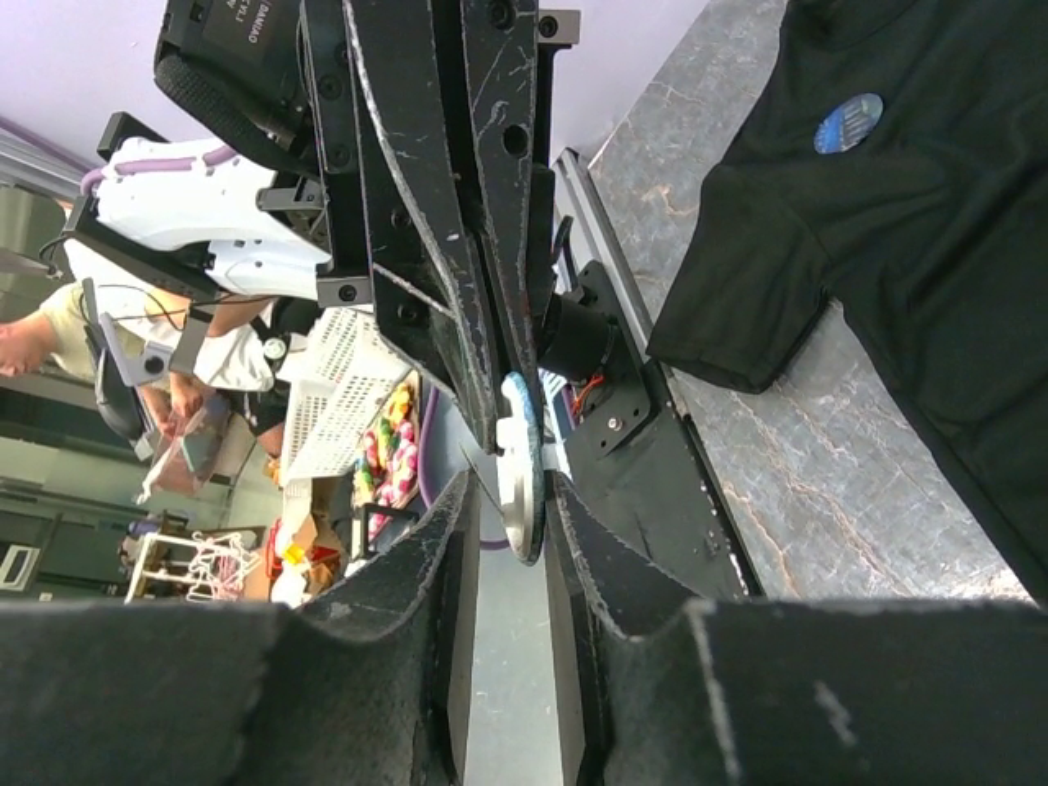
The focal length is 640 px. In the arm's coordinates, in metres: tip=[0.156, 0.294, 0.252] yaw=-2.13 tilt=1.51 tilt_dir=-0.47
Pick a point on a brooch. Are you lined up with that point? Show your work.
Brooch: at (521, 467)
Where the gripper would land, going straight down: (512, 483)
Error right in the image ≈ 0.013 m
Error up in the image ≈ -0.004 m
Image right, in the arm's axes = (cos(yaw), sin(yaw)) = (cos(-2.13), sin(-2.13)) = (-0.531, -0.848)
Image up, in the arm's axes = (-sin(yaw), cos(yaw)) = (0.848, -0.531)
Move = error right × image right + error up × image up = 0.013 × (-0.531, -0.848) + (-0.004) × (0.848, -0.531) = (-0.010, -0.009) m
Target = tip + move = (0.156, 0.294) + (-0.010, -0.009) = (0.146, 0.285) m
Length of the move = √((-0.010)² + (-0.009)²) = 0.013 m
Lined up (within 0.02 m)? 0.013 < 0.02, so yes
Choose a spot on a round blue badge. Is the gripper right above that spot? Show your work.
Round blue badge: at (850, 123)
Where the gripper would land, going straight down: (512, 483)
Error right in the image ≈ 0.043 m
Error up in the image ≈ 0.293 m
Image right, in the arm's axes = (cos(yaw), sin(yaw)) = (cos(-2.13), sin(-2.13)) = (-0.531, -0.848)
Image up, in the arm's axes = (-sin(yaw), cos(yaw)) = (0.848, -0.531)
Move = error right × image right + error up × image up = 0.043 × (-0.531, -0.848) + 0.293 × (0.848, -0.531) = (0.226, -0.192) m
Target = tip + move = (0.156, 0.294) + (0.226, -0.192) = (0.382, 0.102) m
Length of the move = √(0.226² + (-0.192)²) = 0.297 m
Lined up (within 0.02 m)? 0.297 ≥ 0.02, so no
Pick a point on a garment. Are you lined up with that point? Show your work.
Garment: at (934, 279)
Where the gripper would land, going straight down: (512, 483)
Error right in the image ≈ 0.045 m
Error up in the image ≈ 0.160 m
Image right, in the arm's axes = (cos(yaw), sin(yaw)) = (cos(-2.13), sin(-2.13)) = (-0.531, -0.848)
Image up, in the arm's axes = (-sin(yaw), cos(yaw)) = (0.848, -0.531)
Move = error right × image right + error up × image up = 0.045 × (-0.531, -0.848) + 0.160 × (0.848, -0.531) = (0.112, -0.123) m
Target = tip + move = (0.156, 0.294) + (0.112, -0.123) = (0.268, 0.171) m
Length of the move = √(0.112² + (-0.123)²) = 0.166 m
Lined up (within 0.02 m)? 0.166 ≥ 0.02, so no
